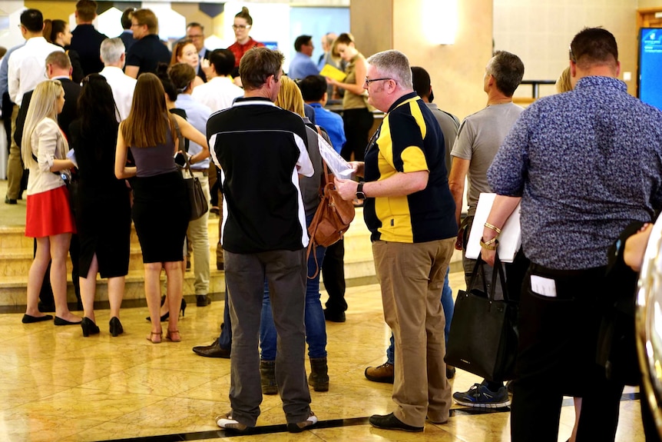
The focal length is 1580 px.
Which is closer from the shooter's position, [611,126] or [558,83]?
[611,126]

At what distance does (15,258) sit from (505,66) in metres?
6.63

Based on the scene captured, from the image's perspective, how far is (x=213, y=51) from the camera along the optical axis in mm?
13625

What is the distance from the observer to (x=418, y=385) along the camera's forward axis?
6867 millimetres

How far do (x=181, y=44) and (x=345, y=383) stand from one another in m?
7.09

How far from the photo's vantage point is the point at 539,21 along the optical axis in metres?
29.0

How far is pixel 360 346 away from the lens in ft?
33.7

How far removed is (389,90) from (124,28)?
1149cm

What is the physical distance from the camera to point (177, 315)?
10.6 meters

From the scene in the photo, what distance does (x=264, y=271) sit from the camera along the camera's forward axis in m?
6.98

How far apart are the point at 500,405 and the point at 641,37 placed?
11.2 metres

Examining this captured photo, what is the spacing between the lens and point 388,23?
649 inches

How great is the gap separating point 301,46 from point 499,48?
1046cm

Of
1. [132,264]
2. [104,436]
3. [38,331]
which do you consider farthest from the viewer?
[132,264]

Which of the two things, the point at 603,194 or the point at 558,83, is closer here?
the point at 603,194

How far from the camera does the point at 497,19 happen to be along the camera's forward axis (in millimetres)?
28594

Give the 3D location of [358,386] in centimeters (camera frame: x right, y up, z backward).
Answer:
(15, -90, -860)

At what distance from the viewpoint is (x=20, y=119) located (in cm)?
1397

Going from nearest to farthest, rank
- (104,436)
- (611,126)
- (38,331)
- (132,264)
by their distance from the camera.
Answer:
1. (611,126)
2. (104,436)
3. (38,331)
4. (132,264)

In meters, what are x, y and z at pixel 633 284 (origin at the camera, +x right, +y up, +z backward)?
(0.84, -0.18, -4.41)

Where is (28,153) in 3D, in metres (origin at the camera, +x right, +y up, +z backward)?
(-2.13, 0.48, -11.12)

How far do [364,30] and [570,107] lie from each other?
13188 millimetres
